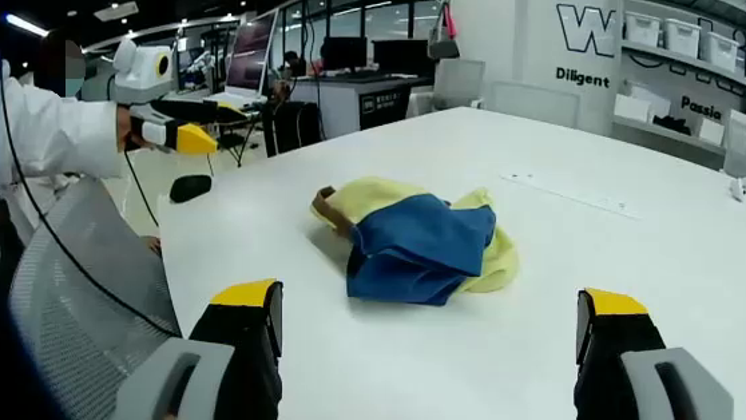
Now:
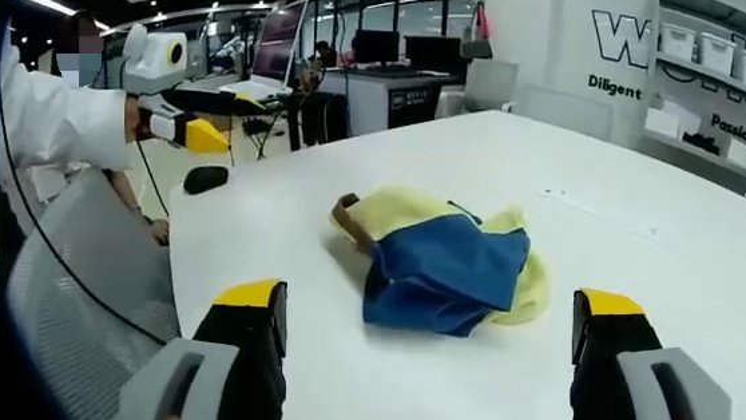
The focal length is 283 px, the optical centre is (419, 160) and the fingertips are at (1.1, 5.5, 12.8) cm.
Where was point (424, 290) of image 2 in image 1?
[399, 261]
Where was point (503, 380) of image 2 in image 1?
[481, 343]
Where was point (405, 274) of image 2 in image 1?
[381, 248]
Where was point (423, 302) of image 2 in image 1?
[399, 273]
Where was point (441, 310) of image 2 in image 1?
[418, 279]
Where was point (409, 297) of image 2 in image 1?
[387, 269]
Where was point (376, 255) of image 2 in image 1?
[356, 237]
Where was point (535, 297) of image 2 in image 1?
[504, 265]
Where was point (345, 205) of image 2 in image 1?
[324, 196]
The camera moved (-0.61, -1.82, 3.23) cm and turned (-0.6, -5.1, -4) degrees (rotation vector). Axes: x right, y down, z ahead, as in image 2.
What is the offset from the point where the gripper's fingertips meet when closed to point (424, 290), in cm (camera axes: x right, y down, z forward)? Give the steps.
Same point in image 1: (399, 261)
Lens distortion: too large to triangulate
Depth by eye ≈ 21.3 cm
Right of the camera ≈ 0.4 cm
Down from the camera ≈ 10.6 cm
Offset = (right, down, depth) - fingertips = (0.4, 10.6, 21.3) - (1.1, 5.5, 12.8) = (-0.7, 5.1, 8.5) cm
Between the fingers? no
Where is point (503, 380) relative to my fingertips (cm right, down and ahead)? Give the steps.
Same point in image 1: (481, 343)
Lens distortion: too large to triangulate
Depth by eye ≈ 17.4 cm
Right of the camera ≈ 7.0 cm
Down from the camera ≈ 18.3 cm
Offset = (right, down, depth) - fingertips = (7.0, 18.3, 17.4) - (1.1, 5.5, 12.8) = (5.9, 12.8, 4.6) cm
Between the fingers? no
